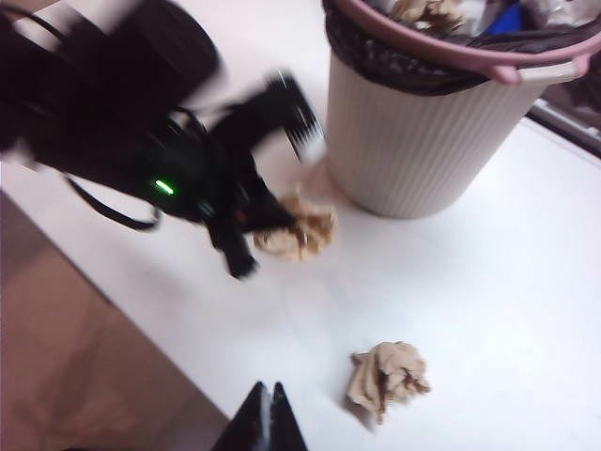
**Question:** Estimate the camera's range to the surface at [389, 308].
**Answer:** 463 mm

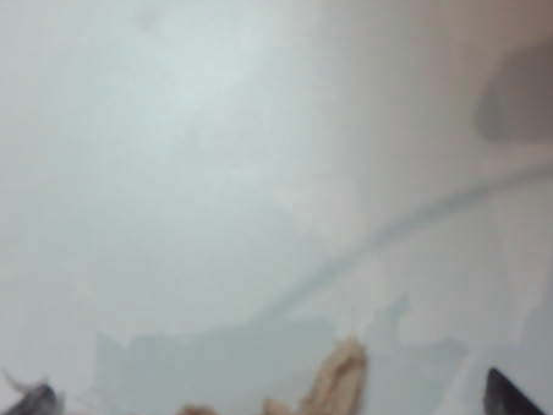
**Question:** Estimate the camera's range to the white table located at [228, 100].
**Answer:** 139 mm

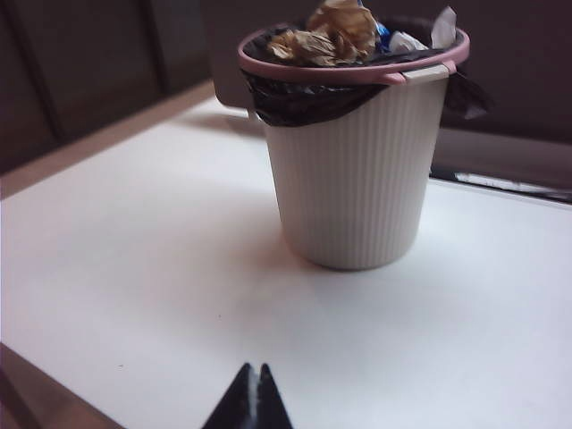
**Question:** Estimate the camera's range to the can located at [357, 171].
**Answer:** 421 mm

